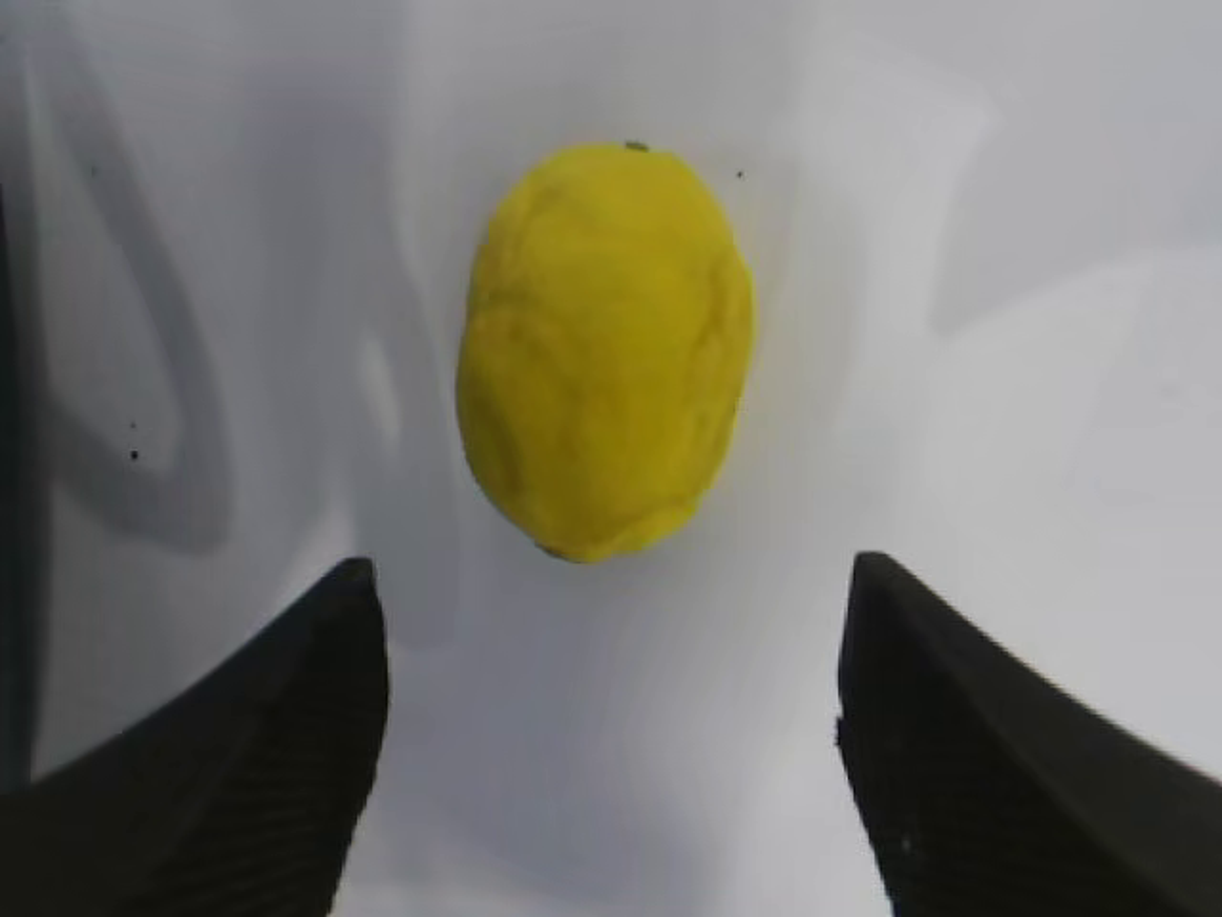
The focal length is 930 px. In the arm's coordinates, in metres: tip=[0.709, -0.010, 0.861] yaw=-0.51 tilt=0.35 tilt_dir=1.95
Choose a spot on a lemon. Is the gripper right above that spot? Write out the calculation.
Lemon: pixel (606, 352)
Spot straight below the gripper: (659, 536)
Offset right in the picture: about -0.006 m
Offset up in the picture: about 0.032 m
Picture right, in the arm's axes = (cos(yaw), sin(yaw)) = (cos(-0.51), sin(-0.51)) = (0.873, -0.488)
Picture up, in the arm's axes = (-sin(yaw), cos(yaw)) = (0.488, 0.873)
Move = offset right * picture right + offset up * picture up = -0.006 * (0.873, -0.488) + 0.032 * (0.488, 0.873) = (0.010, 0.031) m
Target = tip + move = (0.709, -0.010) + (0.010, 0.031) = (0.719, 0.021) m
Distance to move = sqrt(0.010^2 + 0.031^2) = 0.033 m
Lined up (within 0.02 m)? 0.033 >= 0.02, so no
